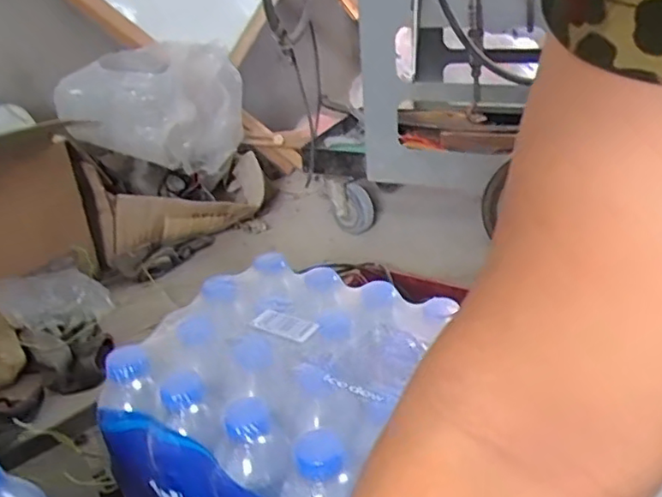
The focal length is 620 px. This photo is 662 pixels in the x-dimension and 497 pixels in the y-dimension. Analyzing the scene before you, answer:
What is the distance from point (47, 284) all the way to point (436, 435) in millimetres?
893

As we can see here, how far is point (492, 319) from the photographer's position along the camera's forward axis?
7.62 inches

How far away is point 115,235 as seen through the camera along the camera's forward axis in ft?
3.567

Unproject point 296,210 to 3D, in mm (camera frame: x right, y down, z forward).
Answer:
(-71, -79, 1290)

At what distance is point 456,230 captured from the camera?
4.010 ft

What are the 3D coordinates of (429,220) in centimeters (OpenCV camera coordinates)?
(19.3, -5.5, 122.3)

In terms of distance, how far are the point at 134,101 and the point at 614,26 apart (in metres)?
0.973

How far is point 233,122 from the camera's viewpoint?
3.961ft

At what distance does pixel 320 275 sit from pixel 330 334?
10.4 cm

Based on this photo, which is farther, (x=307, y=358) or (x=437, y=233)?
(x=437, y=233)

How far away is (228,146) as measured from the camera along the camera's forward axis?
1239mm

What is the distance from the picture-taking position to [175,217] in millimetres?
1099

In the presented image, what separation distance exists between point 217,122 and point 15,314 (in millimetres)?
503

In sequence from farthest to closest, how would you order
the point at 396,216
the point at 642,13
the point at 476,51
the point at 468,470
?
the point at 396,216, the point at 476,51, the point at 468,470, the point at 642,13

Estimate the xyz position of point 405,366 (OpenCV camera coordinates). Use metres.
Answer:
(0.056, 0.088, 0.464)

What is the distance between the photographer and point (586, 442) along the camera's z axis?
0.185 metres

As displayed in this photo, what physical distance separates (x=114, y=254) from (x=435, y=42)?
2.355 ft

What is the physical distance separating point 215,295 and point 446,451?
39.0 cm

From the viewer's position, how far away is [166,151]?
1128mm

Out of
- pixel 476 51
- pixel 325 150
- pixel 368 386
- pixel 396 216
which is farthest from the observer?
pixel 396 216

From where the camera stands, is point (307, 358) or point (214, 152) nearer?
point (307, 358)

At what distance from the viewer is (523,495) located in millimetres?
202

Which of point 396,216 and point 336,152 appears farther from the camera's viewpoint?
point 396,216
